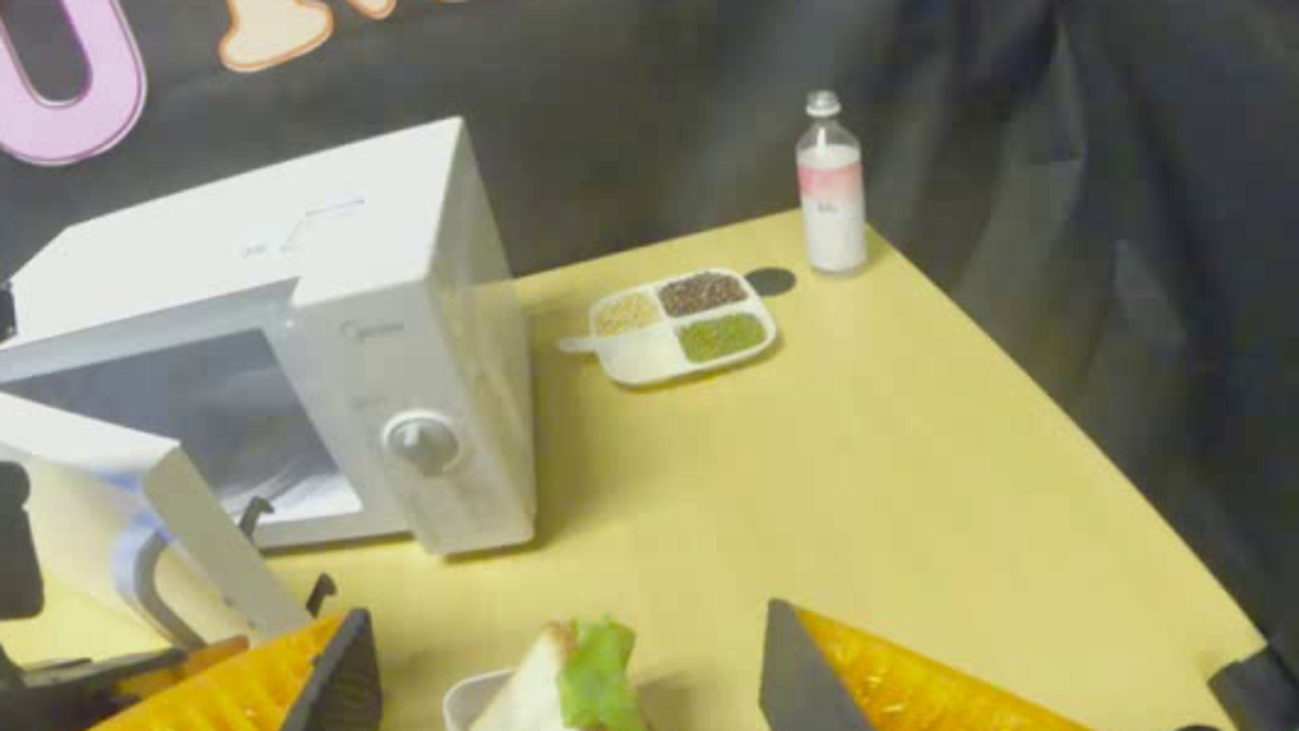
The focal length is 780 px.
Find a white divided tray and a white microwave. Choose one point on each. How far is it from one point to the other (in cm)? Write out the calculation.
White divided tray: at (629, 319), depth: about 73.9 cm
White microwave: at (272, 319), depth: about 44.2 cm
Offset across the image: about 23.7 cm
Depth offset = 73.9 - 44.2 = 29.7 cm
Total distance = sqrt(offset across the image^2 + depth offset^2) = sqrt(23.7^2 + 29.7^2) = 38.0 cm
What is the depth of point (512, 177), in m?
0.827
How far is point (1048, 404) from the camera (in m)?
0.508
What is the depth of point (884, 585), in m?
0.423
